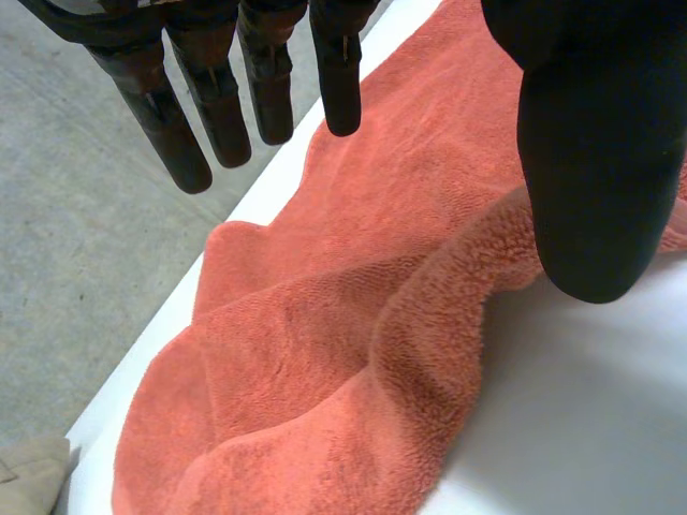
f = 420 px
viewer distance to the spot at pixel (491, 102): 11.3 inches.
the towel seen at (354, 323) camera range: 8.8 inches.
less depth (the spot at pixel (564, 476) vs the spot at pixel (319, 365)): The spot at pixel (564, 476).
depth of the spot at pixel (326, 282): 9.4 inches.
